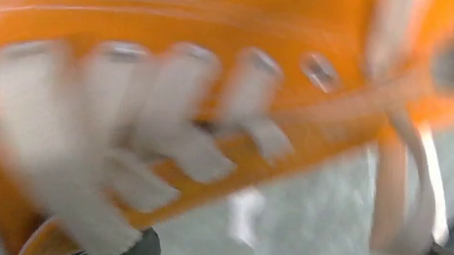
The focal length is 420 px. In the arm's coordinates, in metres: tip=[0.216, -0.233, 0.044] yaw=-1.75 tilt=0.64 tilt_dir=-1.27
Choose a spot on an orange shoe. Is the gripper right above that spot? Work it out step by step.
Orange shoe: at (144, 76)
Going straight down, the gripper lands at: (222, 174)
Offset right in the image: about -0.029 m
Offset up in the image: about 0.055 m
Image right, in the arm's axes = (cos(yaw), sin(yaw)) = (cos(-1.75), sin(-1.75)) = (-0.178, -0.984)
Image up, in the arm's axes = (-sin(yaw), cos(yaw)) = (0.984, -0.178)
Move = offset right * image right + offset up * image up = -0.029 * (-0.178, -0.984) + 0.055 * (0.984, -0.178) = (0.059, 0.019) m
Target = tip + move = (0.216, -0.233) + (0.059, 0.019) = (0.275, -0.214) m
Distance to move = sqrt(0.059^2 + 0.019^2) = 0.062 m
Lined up (within 0.02 m)? 0.062 >= 0.02, so no
